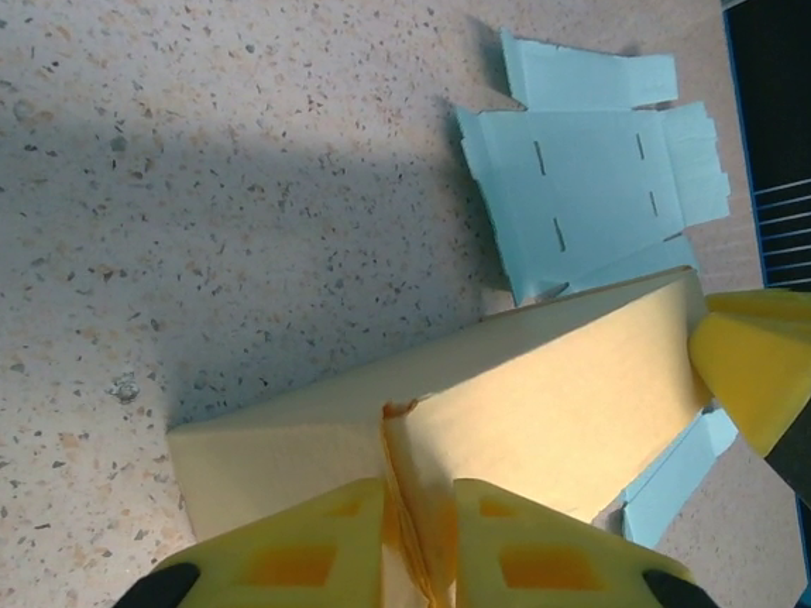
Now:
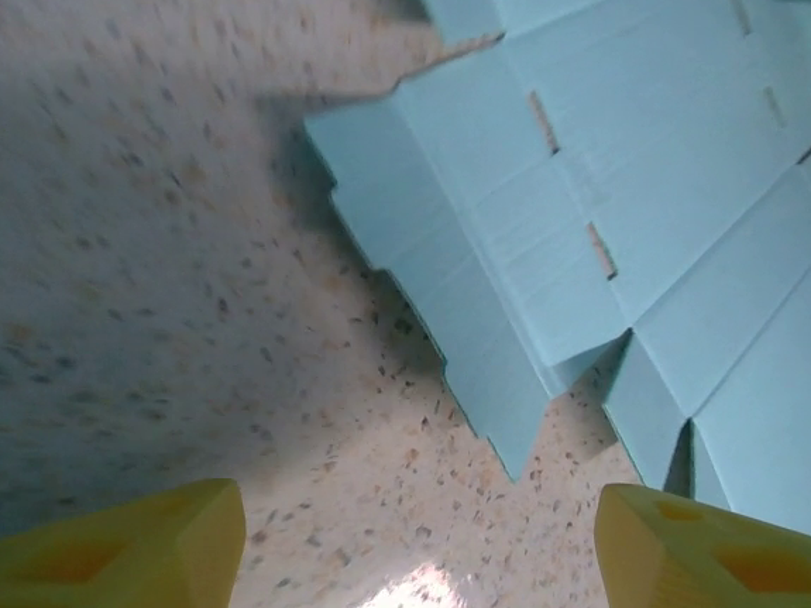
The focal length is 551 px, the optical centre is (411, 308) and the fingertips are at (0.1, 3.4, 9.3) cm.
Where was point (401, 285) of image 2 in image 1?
[483, 193]
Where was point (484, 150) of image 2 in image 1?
[512, 158]
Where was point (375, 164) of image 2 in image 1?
[472, 140]
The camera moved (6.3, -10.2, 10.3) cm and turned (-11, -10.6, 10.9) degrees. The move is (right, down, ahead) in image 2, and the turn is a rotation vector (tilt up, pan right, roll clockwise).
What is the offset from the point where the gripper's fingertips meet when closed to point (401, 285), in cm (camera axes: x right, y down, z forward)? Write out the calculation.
In image 1: (483, 193)
Lens distortion: small
Corrected for the turn = (483, 193) rotated by (11, 10.6, -10.9) degrees = (562, 46)
Parallax in y = 46 - 285 = -239 px
Pixels from centre = 46 - 308 = -262 px
Depth = (focal length · move down - pixels from centre · move ahead) / parallax = (551 · (-10.2) - (-262) · 10.3) / (-239) = (-5620.2 - (-2698.6)) / (-239) = -2921.6 / (-239) = 12.2 cm
Right of the camera = (x - centre x) · depth / focal length = (401 - 411) · 12.2 / 551 = -0.2 cm
Down from the camera = (y - centre y) · depth / focal length = (285 - 308) · 12.2 / 551 = -0.5 cm
Offset = (right, down, depth) - fingertips = (-0.2, -0.5, 12.2) - (0.1, 3.4, 9.3) = (-0.3, -3.9, 2.9) cm
Between the fingers? no
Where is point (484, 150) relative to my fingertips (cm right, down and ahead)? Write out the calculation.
In image 1: (512, 158)
Lens distortion: small
Corrected for the turn = (512, 158) rotated by (11, 10.6, -10.9) degrees = (589, -4)
Parallax in y = -4 - 150 = -154 px
Pixels from centre = -4 - 308 = -312 px
Depth = (focal length · move down - pixels from centre · move ahead) / parallax = (551 · (-10.2) - (-312) · 10.3) / (-154) = (-5620.2 - (-3213.6)) / (-154) = -2406.6 / (-154) = 15.6 cm
Right of the camera = (x - centre x) · depth / focal length = (484 - 411) · 15.6 / 551 = 2.1 cm
Down from the camera = (y - centre y) · depth / focal length = (150 - 308) · 15.6 / 551 = -4.5 cm
Offset = (right, down, depth) - fingertips = (2.1, -4.5, 15.6) - (0.1, 3.4, 9.3) = (2.0, -7.9, 6.3) cm
Between the fingers? no
